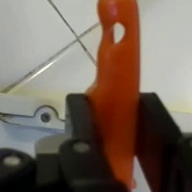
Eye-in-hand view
How far is the spatula seen at (119, 58) from point (135, 129)? Roughly is fine. Spell it out.
Three centimetres.

i need the depth for the spatula seen at (119, 58)
Roughly is fine. Spell it out.
Sixteen centimetres.

Tell me how far into the scene point (152, 116) sits, measured from the camera. Roughly is fine. Spell it out.
Fifteen centimetres.

